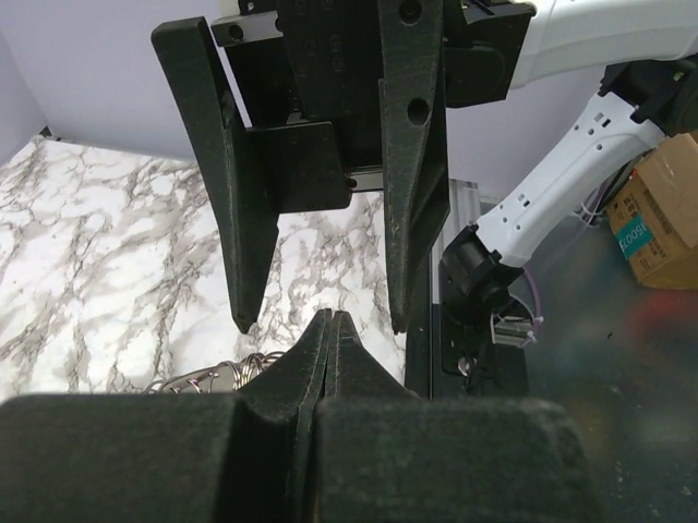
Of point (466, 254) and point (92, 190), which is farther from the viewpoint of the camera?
point (92, 190)

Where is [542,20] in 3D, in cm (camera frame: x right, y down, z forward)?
(12.0, -15.6, 26.6)

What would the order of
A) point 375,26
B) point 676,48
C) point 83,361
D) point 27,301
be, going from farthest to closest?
point 27,301
point 83,361
point 676,48
point 375,26

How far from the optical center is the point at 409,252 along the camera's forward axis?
0.524ft

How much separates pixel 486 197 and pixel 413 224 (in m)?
0.687

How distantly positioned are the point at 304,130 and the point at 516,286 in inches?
21.85

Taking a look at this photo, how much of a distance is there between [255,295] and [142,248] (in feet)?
1.743

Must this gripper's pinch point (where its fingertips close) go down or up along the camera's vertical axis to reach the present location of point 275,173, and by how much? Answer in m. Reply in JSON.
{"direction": "up", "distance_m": 0.064}

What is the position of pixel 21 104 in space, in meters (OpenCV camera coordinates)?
(-0.588, -0.289, 0.751)

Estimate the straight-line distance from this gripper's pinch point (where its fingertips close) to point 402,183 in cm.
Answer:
5.6

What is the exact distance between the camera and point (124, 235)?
65.0 centimetres

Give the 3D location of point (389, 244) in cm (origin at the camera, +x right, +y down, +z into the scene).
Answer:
(1.4, -0.8, 15.9)

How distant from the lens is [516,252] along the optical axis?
1.565 feet

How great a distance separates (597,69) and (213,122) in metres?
0.668

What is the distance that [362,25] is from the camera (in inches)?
6.30

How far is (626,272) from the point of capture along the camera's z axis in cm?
70.8

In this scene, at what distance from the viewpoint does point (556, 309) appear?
0.642 meters

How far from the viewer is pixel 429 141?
17.9 centimetres

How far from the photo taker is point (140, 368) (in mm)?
515

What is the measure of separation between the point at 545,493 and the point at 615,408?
636 mm

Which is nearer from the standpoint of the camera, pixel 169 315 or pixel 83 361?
pixel 83 361

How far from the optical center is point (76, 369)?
506 millimetres

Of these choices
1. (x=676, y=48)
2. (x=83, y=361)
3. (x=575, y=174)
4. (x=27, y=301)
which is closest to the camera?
(x=676, y=48)

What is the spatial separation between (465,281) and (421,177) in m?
0.361

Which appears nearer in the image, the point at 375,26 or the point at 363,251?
the point at 375,26

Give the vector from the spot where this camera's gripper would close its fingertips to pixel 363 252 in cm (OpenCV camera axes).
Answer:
(2.5, -4.2, 53.1)

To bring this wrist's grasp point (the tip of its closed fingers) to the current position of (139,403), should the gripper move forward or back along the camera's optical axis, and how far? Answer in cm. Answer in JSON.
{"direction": "back", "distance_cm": 11.6}
